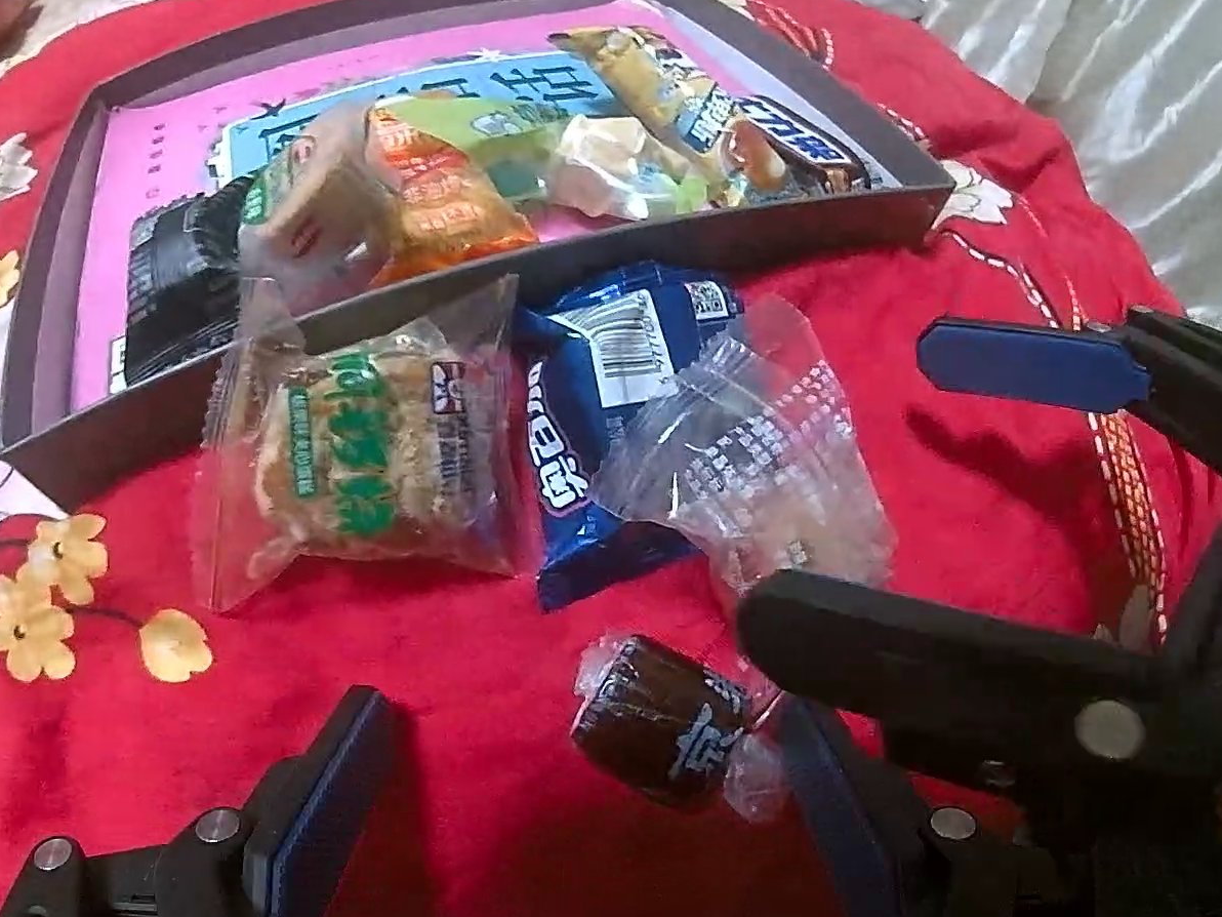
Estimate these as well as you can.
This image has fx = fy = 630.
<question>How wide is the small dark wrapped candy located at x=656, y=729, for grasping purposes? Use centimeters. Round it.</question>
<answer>4 centimeters</answer>
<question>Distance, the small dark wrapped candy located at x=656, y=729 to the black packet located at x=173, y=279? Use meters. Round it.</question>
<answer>0.16 meters</answer>
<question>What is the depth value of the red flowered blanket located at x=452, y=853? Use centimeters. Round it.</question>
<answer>11 centimeters</answer>
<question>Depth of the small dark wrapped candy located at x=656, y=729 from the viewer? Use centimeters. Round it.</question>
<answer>12 centimeters</answer>
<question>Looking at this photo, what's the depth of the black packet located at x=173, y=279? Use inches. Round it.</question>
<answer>5 inches</answer>
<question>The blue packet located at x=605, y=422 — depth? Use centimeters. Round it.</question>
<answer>13 centimeters</answer>
